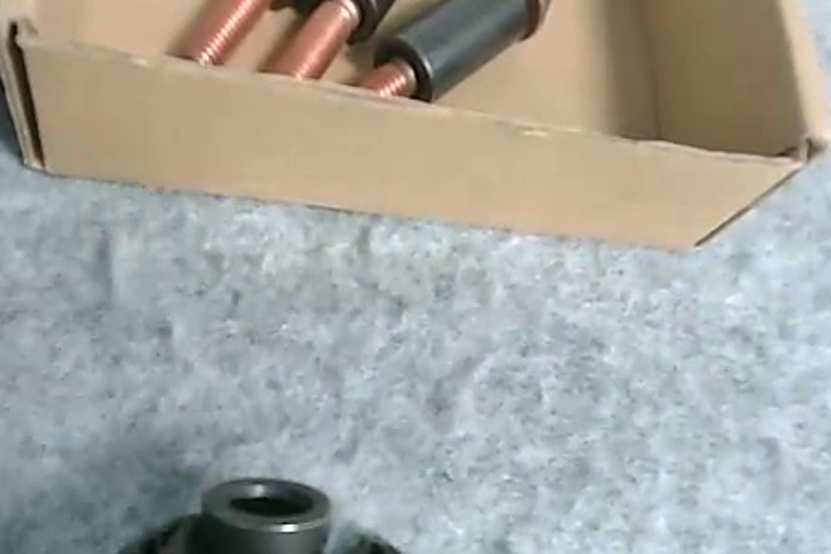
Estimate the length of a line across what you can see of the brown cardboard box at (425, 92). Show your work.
Real size ≈ 15.9 cm
Edges: (8, 92), (822, 92)
Size in the image = 822 − 8 = 814 px
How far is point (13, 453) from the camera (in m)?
0.149
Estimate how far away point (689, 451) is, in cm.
17.6
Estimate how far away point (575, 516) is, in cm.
16.5
